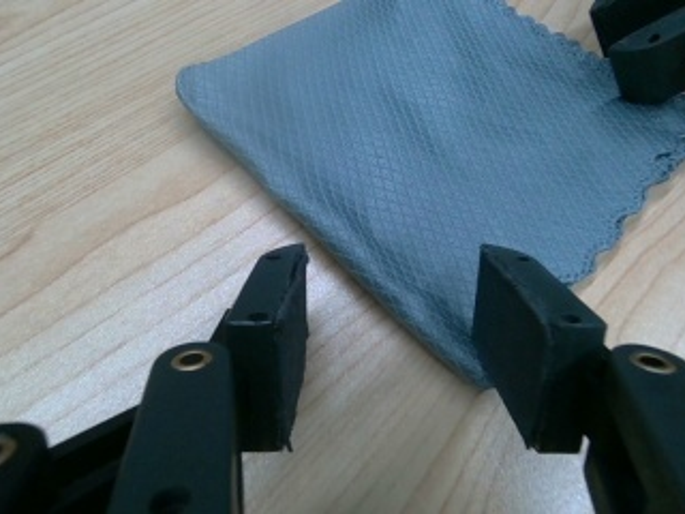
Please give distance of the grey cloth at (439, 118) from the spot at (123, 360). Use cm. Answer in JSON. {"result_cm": 11.2}
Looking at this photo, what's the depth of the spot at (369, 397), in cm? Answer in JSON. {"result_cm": 10.3}
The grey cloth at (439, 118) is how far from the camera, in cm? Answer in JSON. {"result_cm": 14.5}
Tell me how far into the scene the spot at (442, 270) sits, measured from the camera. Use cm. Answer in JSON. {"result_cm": 11.7}
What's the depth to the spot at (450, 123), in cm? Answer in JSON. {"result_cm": 14.4}
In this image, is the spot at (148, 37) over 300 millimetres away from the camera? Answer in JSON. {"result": false}
